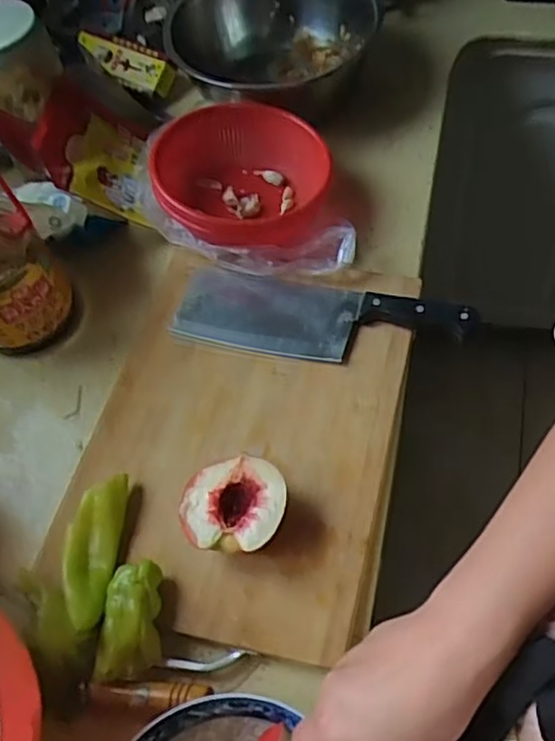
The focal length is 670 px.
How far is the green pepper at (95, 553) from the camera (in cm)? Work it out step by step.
Endpoints: (111, 476), (83, 633)
True span ~ 12.2 cm
Span in the image = sqrt((111 - 83)**2 + (633 - 476)**2) = 159 px
Depth = focal length * true span / span in the image = 670 * 12.2 / 159 = 51.4 cm
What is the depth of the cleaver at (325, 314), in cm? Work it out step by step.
Endpoints: (182, 297), (461, 338)
True span ~ 26.0 cm
Span in the image = sqrt((461 - 182)**2 + (338 - 297)**2) = 282 px
Depth = focal length * true span / span in the image = 670 * 26.0 / 282 = 61.8 cm
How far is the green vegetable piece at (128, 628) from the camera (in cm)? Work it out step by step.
Endpoints: (131, 562), (129, 678)
True span ~ 8.5 cm
Span in the image = sqrt((131 - 129)**2 + (678 - 562)**2) = 116 px
Depth = focal length * true span / span in the image = 670 * 8.5 / 116 = 49.1 cm
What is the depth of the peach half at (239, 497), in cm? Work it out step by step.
Endpoints: (180, 504), (287, 504)
True span ~ 8.3 cm
Span in the image = 287 - 180 = 107 px
Depth = focal length * true span / span in the image = 670 * 8.3 / 107 = 52.0 cm
